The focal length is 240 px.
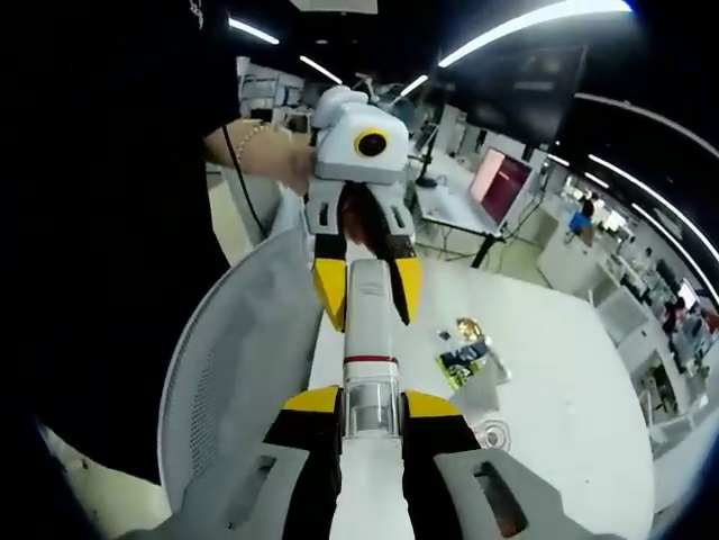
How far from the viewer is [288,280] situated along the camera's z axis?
0.367m

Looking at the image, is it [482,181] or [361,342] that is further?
[482,181]

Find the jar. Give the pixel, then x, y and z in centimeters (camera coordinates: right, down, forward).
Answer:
(492, 433), at (11.4, 14.7, 17.3)

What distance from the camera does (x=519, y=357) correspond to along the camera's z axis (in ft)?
1.562

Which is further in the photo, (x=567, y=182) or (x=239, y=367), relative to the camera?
(x=567, y=182)

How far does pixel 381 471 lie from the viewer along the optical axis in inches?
9.99

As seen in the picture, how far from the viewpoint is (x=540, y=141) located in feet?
1.232

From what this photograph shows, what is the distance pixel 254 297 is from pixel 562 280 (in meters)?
3.037

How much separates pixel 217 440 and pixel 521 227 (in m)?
4.033

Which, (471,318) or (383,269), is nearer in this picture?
(383,269)

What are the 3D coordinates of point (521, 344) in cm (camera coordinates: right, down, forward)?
(37.7, 16.3, 50.9)

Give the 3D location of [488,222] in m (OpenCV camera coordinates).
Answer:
(0.365, -0.190, 0.685)

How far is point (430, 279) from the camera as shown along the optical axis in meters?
0.622

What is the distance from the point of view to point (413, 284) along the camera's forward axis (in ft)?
0.576

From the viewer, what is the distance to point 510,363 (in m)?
0.455

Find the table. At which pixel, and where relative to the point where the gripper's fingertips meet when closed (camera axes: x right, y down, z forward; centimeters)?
(562, 370), offset (50.3, 18.9, 33.7)

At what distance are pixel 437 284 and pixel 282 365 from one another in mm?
434

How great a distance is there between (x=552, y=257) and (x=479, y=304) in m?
2.704

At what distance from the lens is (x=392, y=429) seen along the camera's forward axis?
0.089 metres
